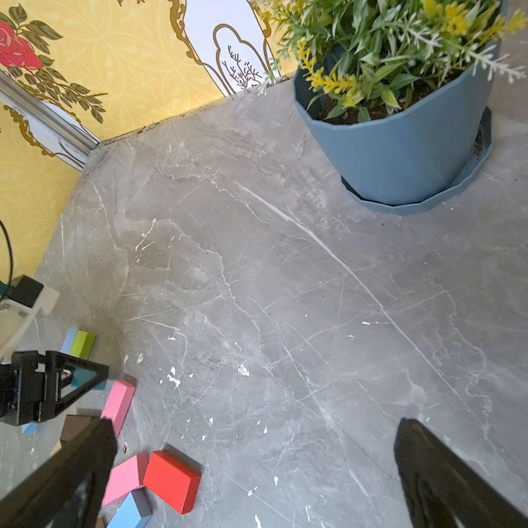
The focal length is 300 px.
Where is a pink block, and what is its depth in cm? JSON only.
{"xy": [129, 474], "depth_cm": 32.5}
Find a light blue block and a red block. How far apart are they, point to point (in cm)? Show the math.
Light blue block: pixel (131, 508), depth: about 30.7 cm
Red block: pixel (173, 481), depth: about 29.3 cm
Gap in the image plane: about 5.9 cm
Depth gap = 30.7 - 29.3 = 1.4 cm
Total distance = sqrt(gap in the image plane^2 + depth gap^2) = sqrt(5.9^2 + 1.4^2) = 6.1 cm
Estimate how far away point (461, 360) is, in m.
0.224
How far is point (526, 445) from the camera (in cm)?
19.1
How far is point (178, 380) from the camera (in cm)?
35.3
